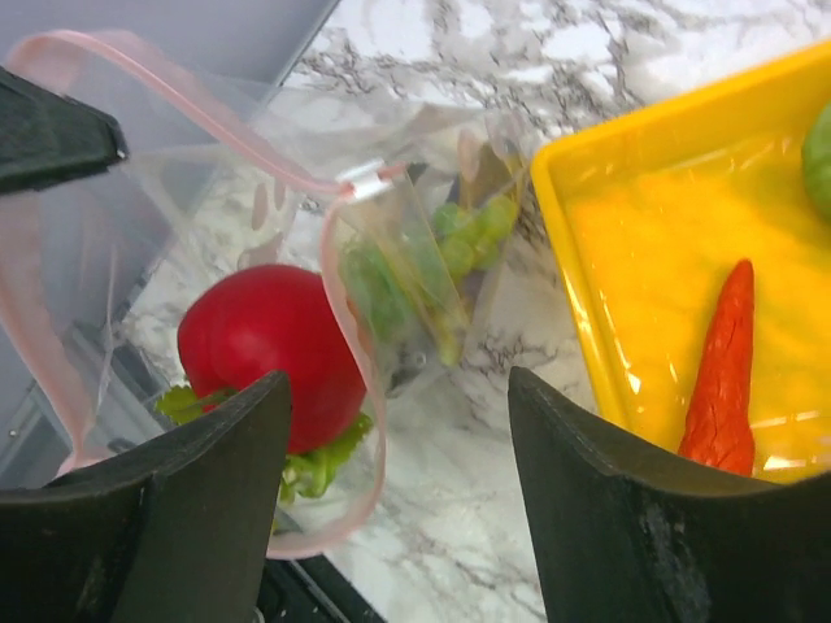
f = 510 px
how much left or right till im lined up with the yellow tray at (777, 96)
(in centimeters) right: 22.7
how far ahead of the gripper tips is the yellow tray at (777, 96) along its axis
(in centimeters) 21.8
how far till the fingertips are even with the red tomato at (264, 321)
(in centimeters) 3.4
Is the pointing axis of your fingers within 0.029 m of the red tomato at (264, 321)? No
